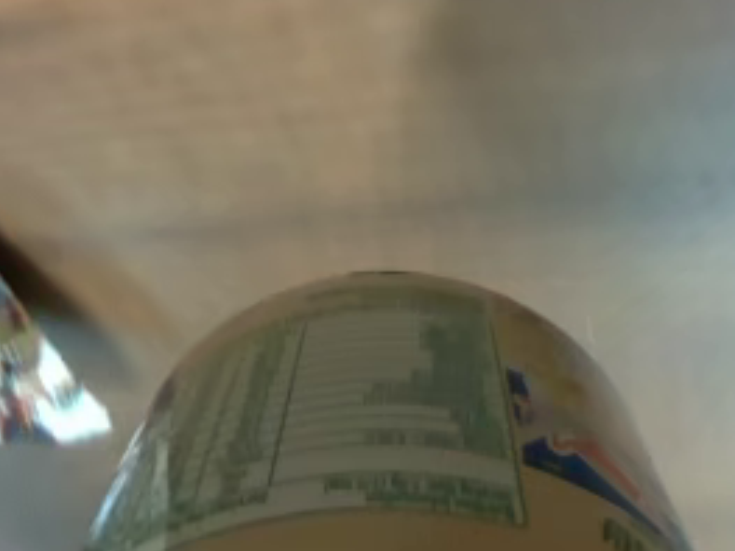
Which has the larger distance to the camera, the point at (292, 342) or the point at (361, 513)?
I'd go with the point at (292, 342).
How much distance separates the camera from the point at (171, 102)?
Approximately 8.5 inches.
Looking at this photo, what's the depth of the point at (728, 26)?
Estimated at 6.0 inches.
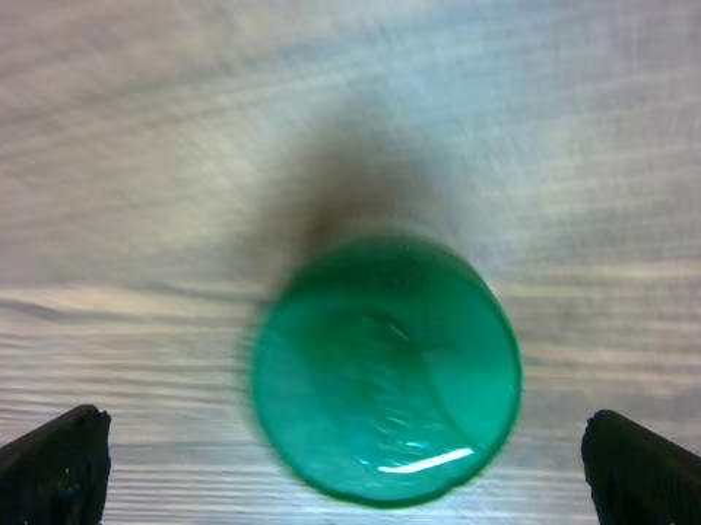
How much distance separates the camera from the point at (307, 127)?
Approximately 7.2 inches.
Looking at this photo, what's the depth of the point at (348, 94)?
Estimated at 7.1 inches.
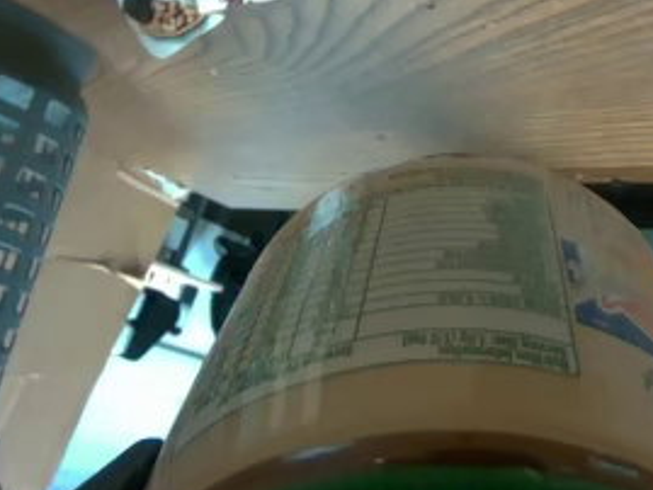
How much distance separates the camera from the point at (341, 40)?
Approximately 15.1 inches.
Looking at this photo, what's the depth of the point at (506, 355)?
Estimated at 2.7 inches.
